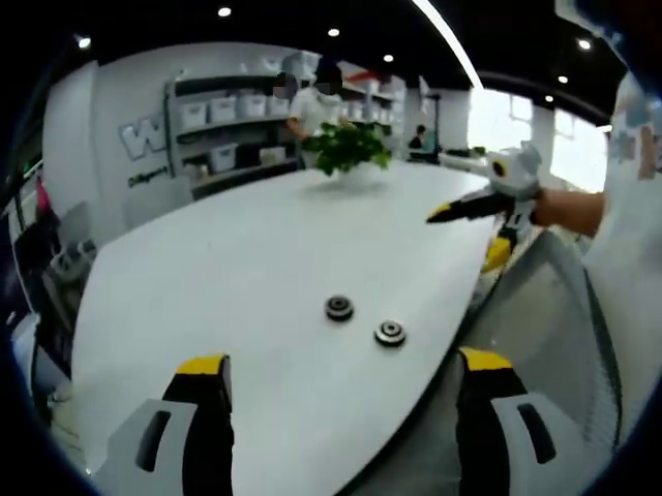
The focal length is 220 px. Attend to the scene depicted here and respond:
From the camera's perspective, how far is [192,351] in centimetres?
25.7

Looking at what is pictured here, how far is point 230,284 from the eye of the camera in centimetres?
39.7

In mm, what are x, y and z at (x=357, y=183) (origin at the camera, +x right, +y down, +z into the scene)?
(81, -295, 888)

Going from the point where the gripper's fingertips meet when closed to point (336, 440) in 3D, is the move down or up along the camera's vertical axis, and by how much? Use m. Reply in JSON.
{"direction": "down", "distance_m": 0.137}

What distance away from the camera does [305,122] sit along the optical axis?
147.3 centimetres

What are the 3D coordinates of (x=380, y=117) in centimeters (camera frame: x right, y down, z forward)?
(72.8, -237.3, 324.5)

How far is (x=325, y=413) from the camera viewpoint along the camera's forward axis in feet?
0.647

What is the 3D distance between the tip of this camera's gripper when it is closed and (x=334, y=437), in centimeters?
14.7

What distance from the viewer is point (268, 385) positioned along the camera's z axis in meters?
0.226

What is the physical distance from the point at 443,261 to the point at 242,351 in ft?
1.373

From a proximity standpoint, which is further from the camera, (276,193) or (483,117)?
(483,117)

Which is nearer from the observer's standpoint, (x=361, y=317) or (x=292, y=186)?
(x=361, y=317)

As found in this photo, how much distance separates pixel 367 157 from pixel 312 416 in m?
0.845

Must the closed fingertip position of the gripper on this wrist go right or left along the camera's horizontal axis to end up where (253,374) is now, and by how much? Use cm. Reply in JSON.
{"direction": "left", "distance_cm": 11.2}

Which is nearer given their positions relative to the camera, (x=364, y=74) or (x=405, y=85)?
(x=364, y=74)

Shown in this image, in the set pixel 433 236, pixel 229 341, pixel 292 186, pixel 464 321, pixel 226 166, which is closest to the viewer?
pixel 229 341

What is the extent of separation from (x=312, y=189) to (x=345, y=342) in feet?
2.585

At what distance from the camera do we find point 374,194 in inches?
33.69

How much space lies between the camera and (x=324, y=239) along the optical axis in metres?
0.541

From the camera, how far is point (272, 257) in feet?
1.563

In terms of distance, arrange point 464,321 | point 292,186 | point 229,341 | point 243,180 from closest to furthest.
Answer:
1. point 229,341
2. point 464,321
3. point 292,186
4. point 243,180

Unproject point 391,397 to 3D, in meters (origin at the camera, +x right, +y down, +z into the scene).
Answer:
(0.062, 0.167, 0.211)

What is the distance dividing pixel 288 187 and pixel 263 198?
7.09 inches

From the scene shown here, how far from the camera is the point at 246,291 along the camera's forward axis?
38.0 cm

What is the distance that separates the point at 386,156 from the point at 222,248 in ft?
2.317

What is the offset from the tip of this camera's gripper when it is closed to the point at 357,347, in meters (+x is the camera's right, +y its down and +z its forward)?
(0.022, 0.068, 0.161)

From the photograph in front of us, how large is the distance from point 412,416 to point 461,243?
44.1 centimetres
